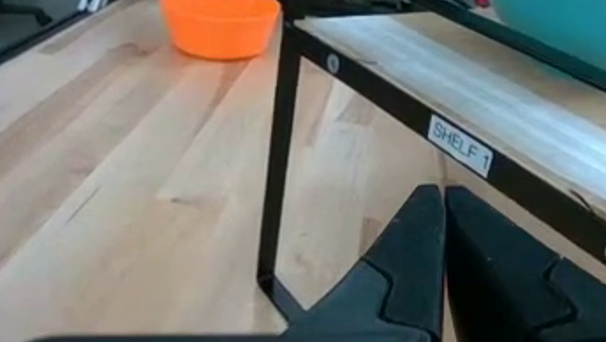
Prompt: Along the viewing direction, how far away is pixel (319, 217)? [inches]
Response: It's about 14.8 in away.

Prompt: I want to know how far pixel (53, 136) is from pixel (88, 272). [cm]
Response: Estimated: 14.9 cm.

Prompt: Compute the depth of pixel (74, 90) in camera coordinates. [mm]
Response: Somewhere near 497 mm.

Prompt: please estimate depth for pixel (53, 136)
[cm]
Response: It's 43.7 cm away.

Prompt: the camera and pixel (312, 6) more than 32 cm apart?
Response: No.

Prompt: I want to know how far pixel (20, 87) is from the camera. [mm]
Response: Maybe 495 mm.

